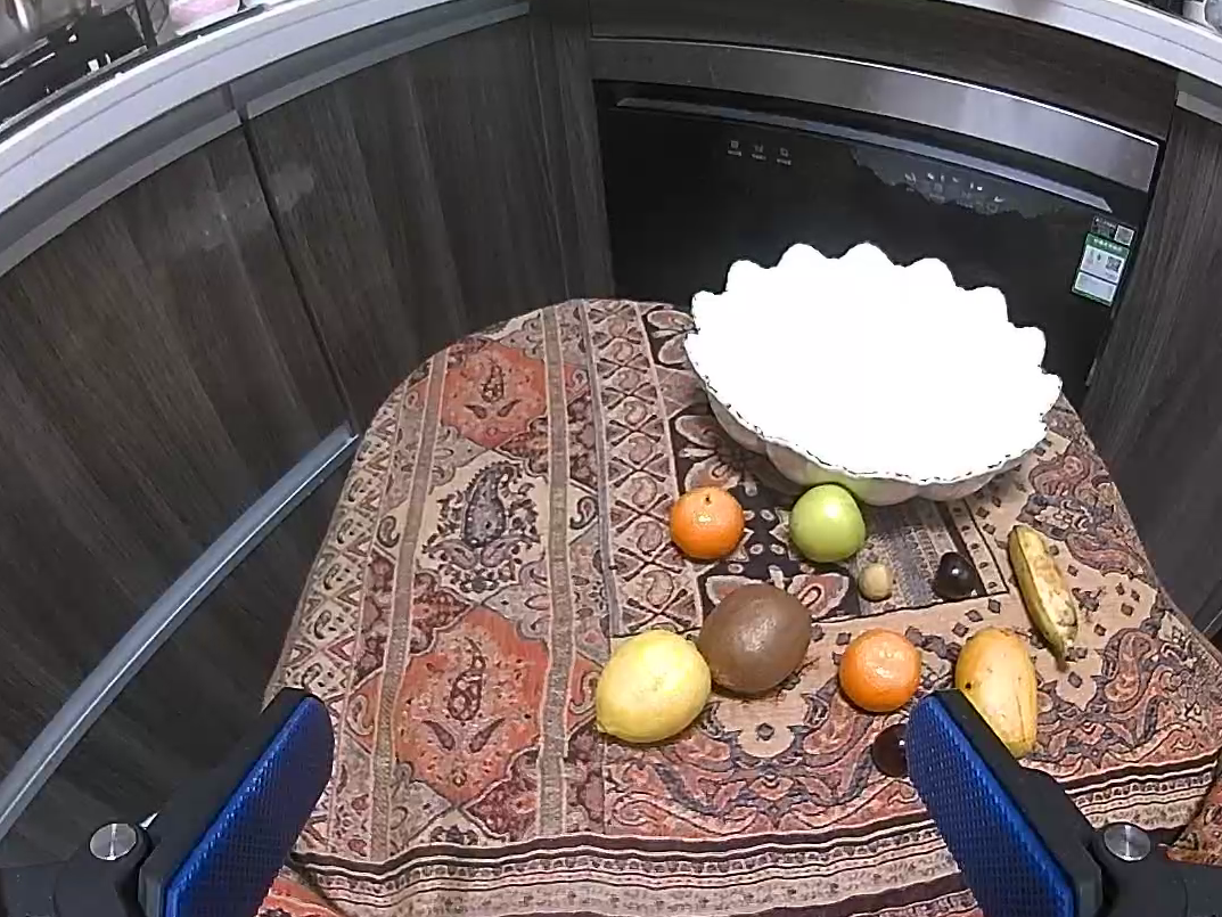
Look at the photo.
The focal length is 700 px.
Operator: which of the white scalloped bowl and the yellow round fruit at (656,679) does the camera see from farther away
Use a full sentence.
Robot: Of the white scalloped bowl and the yellow round fruit at (656,679), the more distant from the viewpoint is the white scalloped bowl.
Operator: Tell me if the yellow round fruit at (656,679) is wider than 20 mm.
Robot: yes
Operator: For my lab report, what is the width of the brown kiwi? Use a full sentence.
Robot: Side to side, the width of the brown kiwi is about 63 mm.
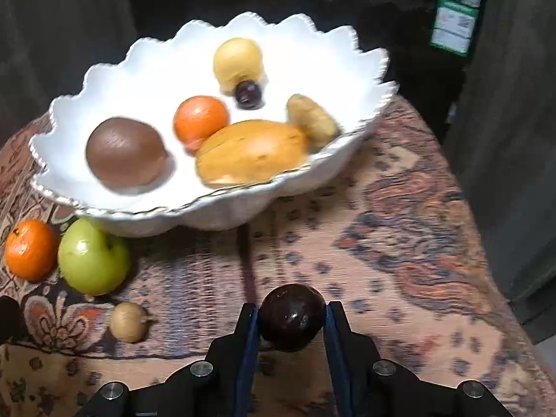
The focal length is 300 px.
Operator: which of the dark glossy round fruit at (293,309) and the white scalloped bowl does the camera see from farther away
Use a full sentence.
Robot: Of the dark glossy round fruit at (293,309) and the white scalloped bowl, the more distant from the viewpoint is the white scalloped bowl.
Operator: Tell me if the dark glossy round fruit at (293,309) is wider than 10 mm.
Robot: yes
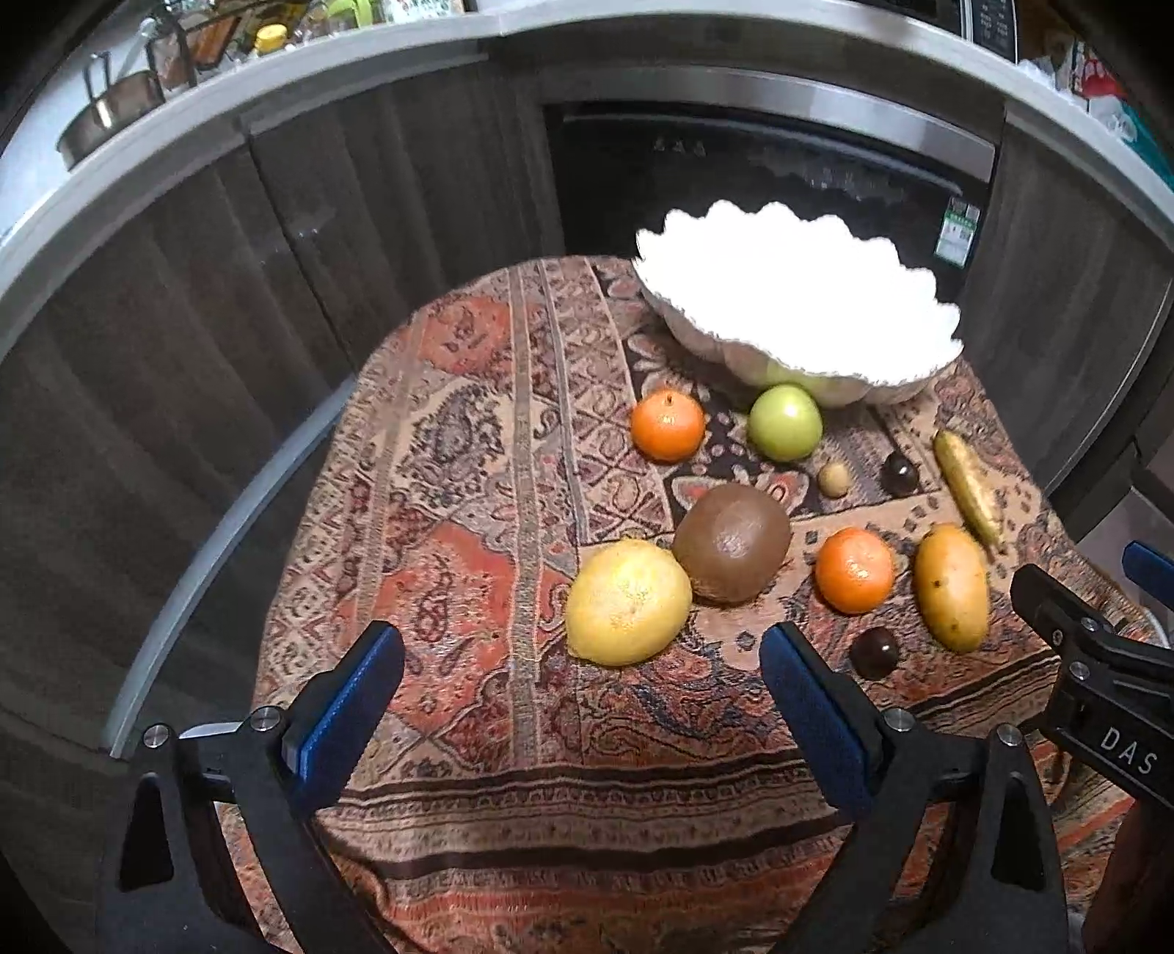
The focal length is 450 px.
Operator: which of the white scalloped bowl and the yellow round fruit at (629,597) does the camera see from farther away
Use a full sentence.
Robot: Of the white scalloped bowl and the yellow round fruit at (629,597), the more distant from the viewpoint is the white scalloped bowl.
